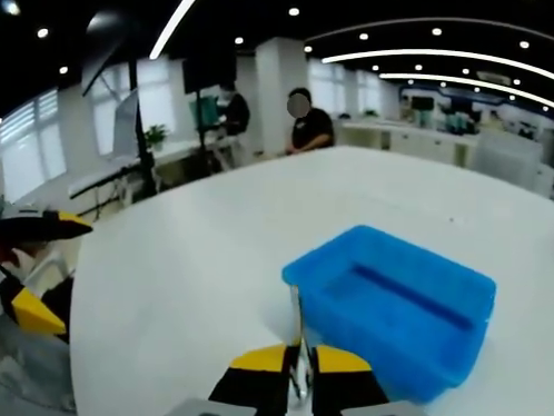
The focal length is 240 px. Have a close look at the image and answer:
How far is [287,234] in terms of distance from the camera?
37.3cm

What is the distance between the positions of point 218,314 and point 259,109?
4210 millimetres

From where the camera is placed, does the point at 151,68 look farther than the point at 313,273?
Yes

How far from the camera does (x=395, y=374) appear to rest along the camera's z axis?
12.3 centimetres

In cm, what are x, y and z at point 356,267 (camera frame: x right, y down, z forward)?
(9.4, 7.0, 26.3)

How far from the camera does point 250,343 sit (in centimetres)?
19.0

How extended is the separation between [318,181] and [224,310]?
453 mm

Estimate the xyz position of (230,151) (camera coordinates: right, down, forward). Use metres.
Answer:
(-0.479, -0.581, 2.351)

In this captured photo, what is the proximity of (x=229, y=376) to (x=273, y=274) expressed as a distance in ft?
0.718

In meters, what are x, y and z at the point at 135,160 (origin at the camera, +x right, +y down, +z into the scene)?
(-0.457, -0.160, 0.650)

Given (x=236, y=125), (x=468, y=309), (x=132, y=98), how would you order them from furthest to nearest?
1. (x=236, y=125)
2. (x=132, y=98)
3. (x=468, y=309)

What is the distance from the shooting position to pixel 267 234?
38.0cm

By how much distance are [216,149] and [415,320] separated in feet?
7.325

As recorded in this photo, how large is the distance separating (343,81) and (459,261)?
5.648m

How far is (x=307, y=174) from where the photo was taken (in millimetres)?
691

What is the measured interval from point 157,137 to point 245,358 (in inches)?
126.28

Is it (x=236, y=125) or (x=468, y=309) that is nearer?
(x=468, y=309)

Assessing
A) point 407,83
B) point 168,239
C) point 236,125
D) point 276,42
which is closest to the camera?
point 168,239

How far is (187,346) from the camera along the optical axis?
0.188 meters

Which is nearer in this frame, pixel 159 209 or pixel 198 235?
pixel 198 235

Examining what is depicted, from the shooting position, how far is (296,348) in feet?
0.294

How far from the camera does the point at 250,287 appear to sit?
26.3cm

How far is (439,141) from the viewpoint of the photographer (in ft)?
6.382
